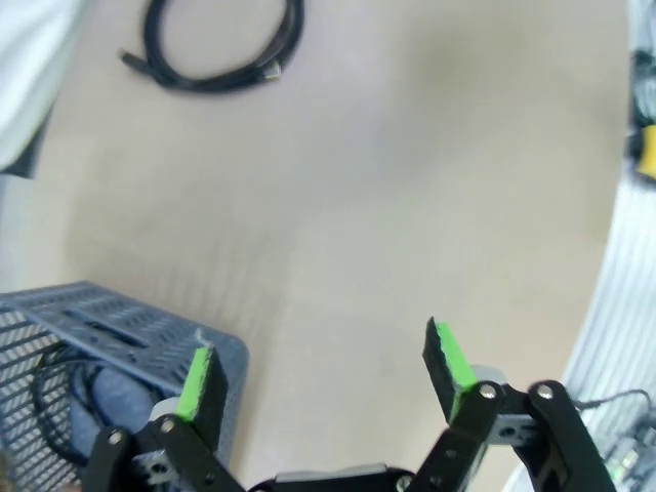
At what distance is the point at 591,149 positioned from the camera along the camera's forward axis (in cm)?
28.6

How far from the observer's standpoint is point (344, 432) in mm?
321

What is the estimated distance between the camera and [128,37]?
296mm

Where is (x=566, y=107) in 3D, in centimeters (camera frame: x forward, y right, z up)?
(28.4, 22.4, 13.7)

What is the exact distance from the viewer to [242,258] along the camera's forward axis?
1.017 feet

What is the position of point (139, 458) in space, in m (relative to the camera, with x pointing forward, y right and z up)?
(0.082, -0.052, -0.057)

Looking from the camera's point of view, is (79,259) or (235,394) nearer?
(235,394)

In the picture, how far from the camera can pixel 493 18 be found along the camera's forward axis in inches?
11.00

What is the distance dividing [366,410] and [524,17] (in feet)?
1.337

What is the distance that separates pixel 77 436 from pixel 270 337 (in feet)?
0.969

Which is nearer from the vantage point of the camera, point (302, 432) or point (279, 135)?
point (279, 135)

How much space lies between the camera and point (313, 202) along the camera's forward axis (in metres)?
0.303

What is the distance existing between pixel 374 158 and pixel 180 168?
16.8 centimetres

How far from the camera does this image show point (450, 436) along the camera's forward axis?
7.9 centimetres

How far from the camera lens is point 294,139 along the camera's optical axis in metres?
0.299

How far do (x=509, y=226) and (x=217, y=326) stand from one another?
272 millimetres
